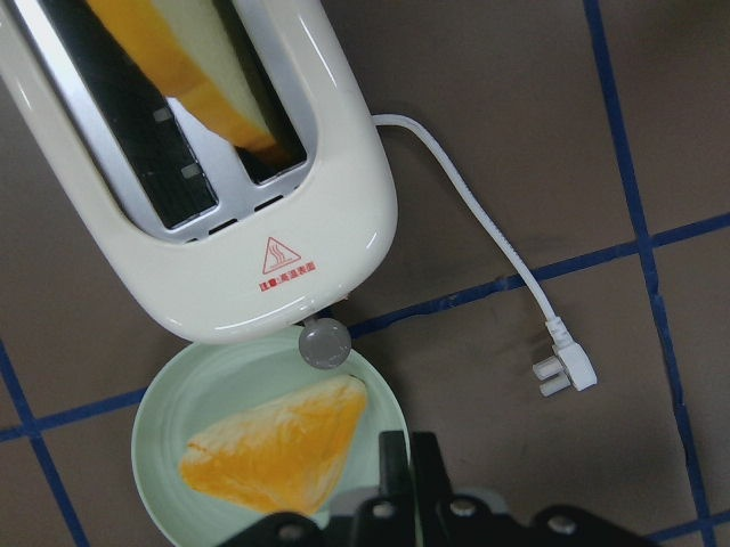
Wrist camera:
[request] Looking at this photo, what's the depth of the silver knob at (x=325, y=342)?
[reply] About 25 cm
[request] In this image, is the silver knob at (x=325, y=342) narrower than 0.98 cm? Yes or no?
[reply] No
